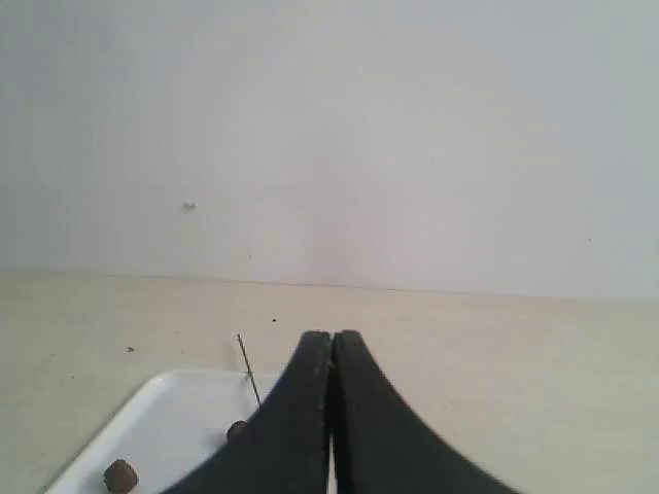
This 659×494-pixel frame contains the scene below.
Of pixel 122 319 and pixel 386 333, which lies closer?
pixel 386 333

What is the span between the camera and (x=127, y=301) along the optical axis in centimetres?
70.2

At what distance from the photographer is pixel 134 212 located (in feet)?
2.44

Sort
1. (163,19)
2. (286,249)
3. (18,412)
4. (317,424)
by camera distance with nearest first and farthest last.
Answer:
(317,424) → (18,412) → (163,19) → (286,249)

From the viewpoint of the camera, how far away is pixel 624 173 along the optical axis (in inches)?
23.80

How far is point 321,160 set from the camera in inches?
26.05

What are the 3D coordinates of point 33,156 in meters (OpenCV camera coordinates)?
(-0.423, -0.103, 0.735)

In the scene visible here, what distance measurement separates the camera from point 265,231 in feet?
2.35

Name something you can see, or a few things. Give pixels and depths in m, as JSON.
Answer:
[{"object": "date", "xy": [122, 475], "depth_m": 0.385}, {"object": "tray", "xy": [165, 412], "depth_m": 0.470}]

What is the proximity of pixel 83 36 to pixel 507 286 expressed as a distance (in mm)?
642

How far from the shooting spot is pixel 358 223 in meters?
0.69

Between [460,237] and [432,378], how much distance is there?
0.784 feet

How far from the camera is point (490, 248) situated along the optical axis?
66.8 centimetres

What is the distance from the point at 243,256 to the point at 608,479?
1.684 feet

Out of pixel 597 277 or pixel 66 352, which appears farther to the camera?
pixel 597 277

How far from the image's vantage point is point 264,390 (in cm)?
48.6

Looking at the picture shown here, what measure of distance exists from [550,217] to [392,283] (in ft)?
0.72

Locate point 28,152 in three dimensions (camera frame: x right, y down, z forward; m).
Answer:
(-0.430, -0.109, 0.735)
